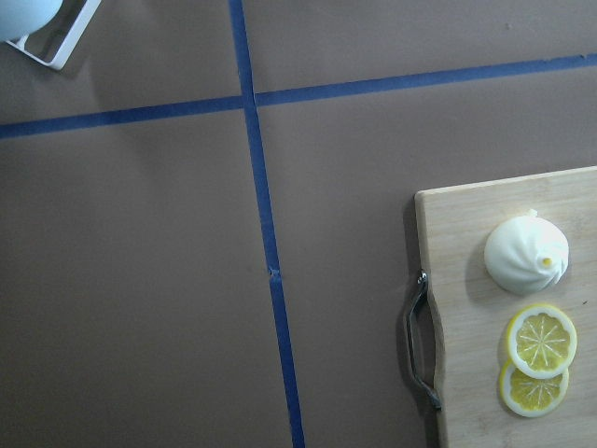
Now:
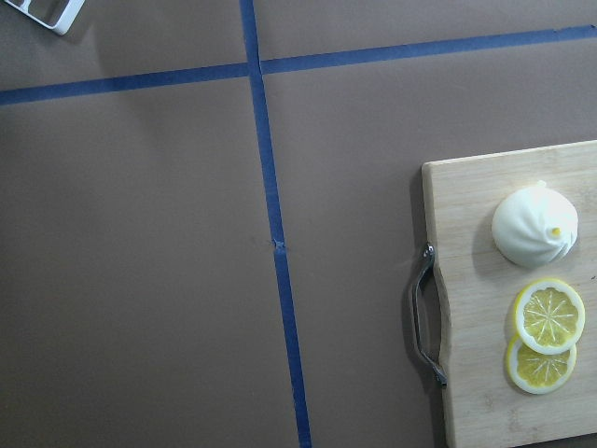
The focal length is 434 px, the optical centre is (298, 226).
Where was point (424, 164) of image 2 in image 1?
[417, 193]
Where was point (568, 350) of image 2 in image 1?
[561, 374]
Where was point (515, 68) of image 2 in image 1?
[506, 97]
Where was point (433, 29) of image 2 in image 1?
[424, 60]
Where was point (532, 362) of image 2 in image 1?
[525, 386]
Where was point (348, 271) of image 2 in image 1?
[343, 298]
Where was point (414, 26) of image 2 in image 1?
[406, 57]
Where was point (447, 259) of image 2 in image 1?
[440, 286]
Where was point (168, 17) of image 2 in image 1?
[163, 51]
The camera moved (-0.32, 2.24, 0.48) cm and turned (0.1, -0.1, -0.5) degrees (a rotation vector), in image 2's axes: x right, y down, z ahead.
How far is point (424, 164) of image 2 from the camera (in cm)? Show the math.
Match in image 1: (417, 193)
Lens distortion: small
With the camera's turn undone = (417, 193) rotated by (-0.1, 0.1, 0.5) degrees = (418, 195)
Shift in y = 195 − 164 = 31 px
Pixels from centre = 195 − 226 = -31 px
Depth = (focal length × move down − pixels from centre × move ahead) / shift = (434 × 2.24 − (-31) × 0.48) / 31 = (972.16 − (-14.88)) / 31 = 987.04 / 31 = 31.8 cm
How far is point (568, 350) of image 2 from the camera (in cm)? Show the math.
Match in image 1: (561, 374)
Lens distortion: small
With the camera's turn undone = (561, 374) rotated by (-0.1, 0.1, 0.5) degrees = (561, 377)
Shift in y = 377 − 350 = 27 px
Pixels from centre = 377 − 226 = 151 px
Depth = (focal length × move down − pixels from centre × move ahead) / shift = (434 × 2.24 − 151 × 0.48) / 27 = (972.16 − 72.48) / 27 = 899.68 / 27 = 33.3 cm
